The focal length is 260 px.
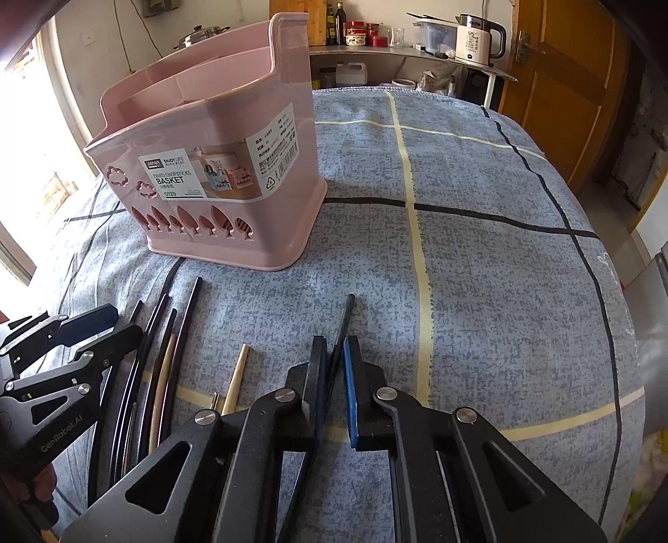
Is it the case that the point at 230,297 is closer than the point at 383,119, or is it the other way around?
the point at 230,297

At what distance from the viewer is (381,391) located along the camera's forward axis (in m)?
0.08

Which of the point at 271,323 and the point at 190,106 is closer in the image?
the point at 190,106

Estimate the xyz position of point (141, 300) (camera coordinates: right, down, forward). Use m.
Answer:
(-0.140, 0.014, 0.151)

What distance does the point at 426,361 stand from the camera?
119 mm

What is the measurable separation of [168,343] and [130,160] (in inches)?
4.38

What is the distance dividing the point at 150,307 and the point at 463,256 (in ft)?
0.71

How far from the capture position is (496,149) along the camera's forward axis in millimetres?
236

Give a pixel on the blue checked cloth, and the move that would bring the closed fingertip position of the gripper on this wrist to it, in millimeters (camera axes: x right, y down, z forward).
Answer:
[479,272], offset (93, -42, 15)

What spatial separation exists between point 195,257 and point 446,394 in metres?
0.18

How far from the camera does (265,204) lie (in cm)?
12.3

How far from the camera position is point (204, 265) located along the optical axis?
16.4cm

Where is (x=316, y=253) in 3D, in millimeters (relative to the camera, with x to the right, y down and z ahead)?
(-10, -17, 161)

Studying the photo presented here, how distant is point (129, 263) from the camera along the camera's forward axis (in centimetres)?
17.0

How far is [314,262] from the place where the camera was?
15.7 cm

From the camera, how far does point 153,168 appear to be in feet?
0.34

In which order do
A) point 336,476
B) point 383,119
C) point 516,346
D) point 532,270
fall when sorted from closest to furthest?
point 336,476
point 516,346
point 532,270
point 383,119

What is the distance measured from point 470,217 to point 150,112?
244 mm
